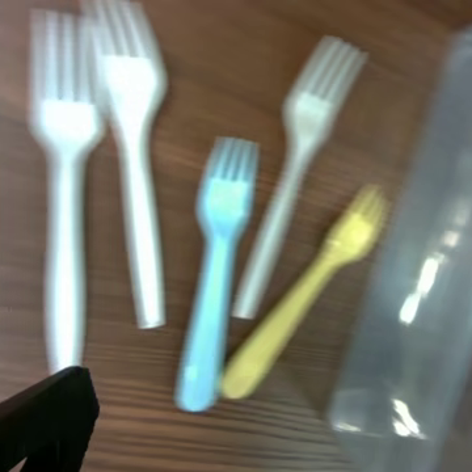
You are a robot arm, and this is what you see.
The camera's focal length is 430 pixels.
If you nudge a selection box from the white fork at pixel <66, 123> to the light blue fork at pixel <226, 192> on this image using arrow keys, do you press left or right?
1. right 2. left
1
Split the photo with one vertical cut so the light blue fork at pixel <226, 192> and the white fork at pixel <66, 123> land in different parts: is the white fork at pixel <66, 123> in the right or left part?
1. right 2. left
2
